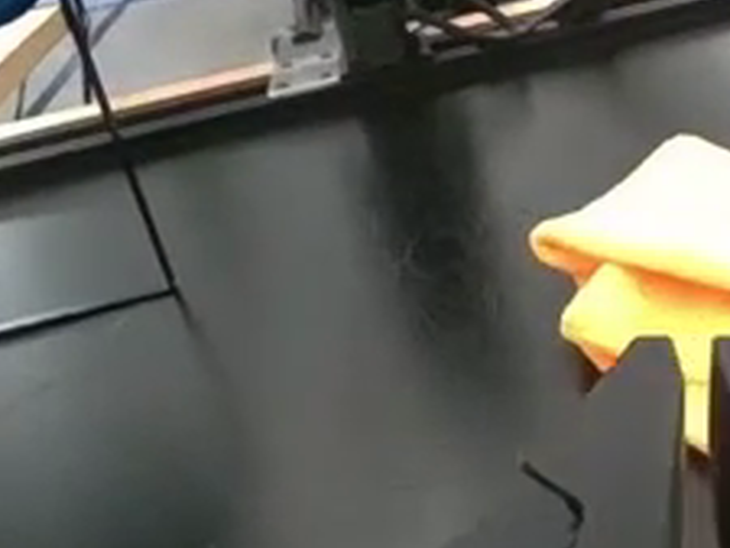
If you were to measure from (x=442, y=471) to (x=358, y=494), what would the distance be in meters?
0.029

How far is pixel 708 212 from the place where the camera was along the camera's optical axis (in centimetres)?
35.6

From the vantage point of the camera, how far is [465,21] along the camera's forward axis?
2.470 feet

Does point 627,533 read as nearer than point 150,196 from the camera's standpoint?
Yes

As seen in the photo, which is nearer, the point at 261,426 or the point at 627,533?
the point at 627,533

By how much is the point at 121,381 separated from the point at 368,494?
0.158 metres

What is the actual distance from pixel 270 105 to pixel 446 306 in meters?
0.332

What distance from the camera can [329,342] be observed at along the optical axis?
458mm

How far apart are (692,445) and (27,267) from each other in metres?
0.417

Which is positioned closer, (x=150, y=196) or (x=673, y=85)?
(x=673, y=85)

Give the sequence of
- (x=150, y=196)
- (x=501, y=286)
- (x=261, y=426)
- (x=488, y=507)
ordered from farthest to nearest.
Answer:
(x=150, y=196) → (x=501, y=286) → (x=261, y=426) → (x=488, y=507)

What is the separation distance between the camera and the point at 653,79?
62.3 cm

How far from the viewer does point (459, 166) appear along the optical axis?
582mm

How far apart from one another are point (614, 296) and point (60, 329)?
291 mm

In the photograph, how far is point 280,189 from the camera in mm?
622

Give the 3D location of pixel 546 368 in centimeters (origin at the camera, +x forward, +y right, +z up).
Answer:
(39.3, 6.9, -3.5)

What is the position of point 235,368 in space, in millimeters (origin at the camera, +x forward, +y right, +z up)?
(462, -51, -38)

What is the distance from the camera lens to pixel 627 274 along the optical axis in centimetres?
36.0

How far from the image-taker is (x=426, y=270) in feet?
1.603

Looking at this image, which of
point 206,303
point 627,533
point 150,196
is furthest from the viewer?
point 150,196

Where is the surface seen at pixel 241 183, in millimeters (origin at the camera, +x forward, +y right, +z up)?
(648, -69, 54)

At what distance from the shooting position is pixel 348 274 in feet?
1.666
